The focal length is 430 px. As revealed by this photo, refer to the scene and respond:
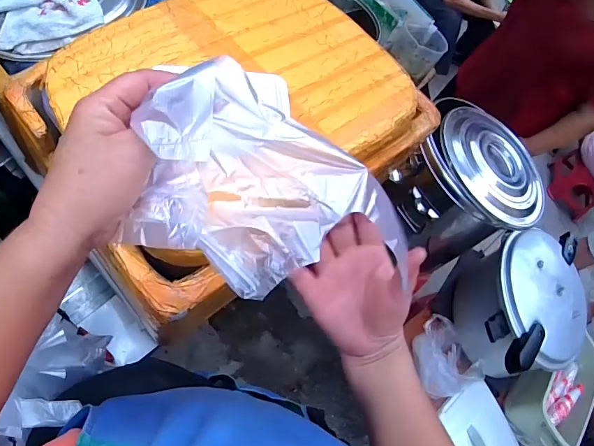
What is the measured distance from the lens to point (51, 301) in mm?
237

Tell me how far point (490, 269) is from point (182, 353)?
0.967 meters

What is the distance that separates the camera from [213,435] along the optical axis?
0.276 m

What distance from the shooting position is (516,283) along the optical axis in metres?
0.864

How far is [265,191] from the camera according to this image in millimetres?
270

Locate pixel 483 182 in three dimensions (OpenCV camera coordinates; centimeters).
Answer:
(39.1, -9.2, 83.2)

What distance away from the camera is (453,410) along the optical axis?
96.4 centimetres

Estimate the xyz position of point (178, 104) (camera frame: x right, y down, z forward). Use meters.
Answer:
(-0.060, -0.065, 0.219)

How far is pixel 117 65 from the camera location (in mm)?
522

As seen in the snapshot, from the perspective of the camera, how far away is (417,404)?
36.1cm

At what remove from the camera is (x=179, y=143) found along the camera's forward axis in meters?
0.224

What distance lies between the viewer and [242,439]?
0.927 feet

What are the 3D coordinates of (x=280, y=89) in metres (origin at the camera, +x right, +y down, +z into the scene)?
(-0.014, -0.164, 0.513)
